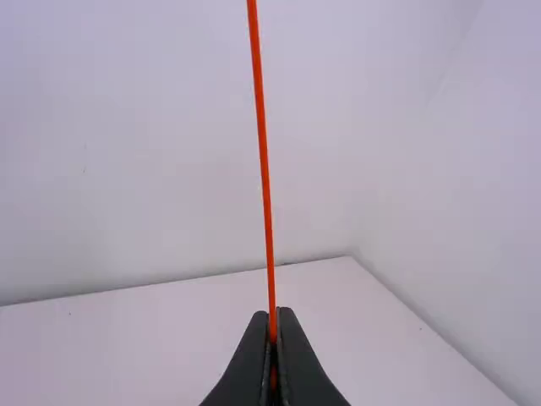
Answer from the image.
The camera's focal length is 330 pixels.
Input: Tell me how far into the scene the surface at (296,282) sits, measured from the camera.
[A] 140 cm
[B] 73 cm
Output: [B]
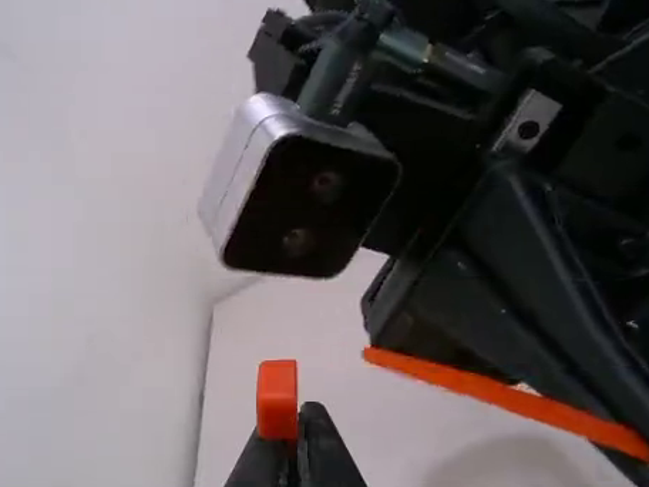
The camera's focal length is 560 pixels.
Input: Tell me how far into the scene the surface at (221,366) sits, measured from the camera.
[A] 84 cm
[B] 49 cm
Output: [A]
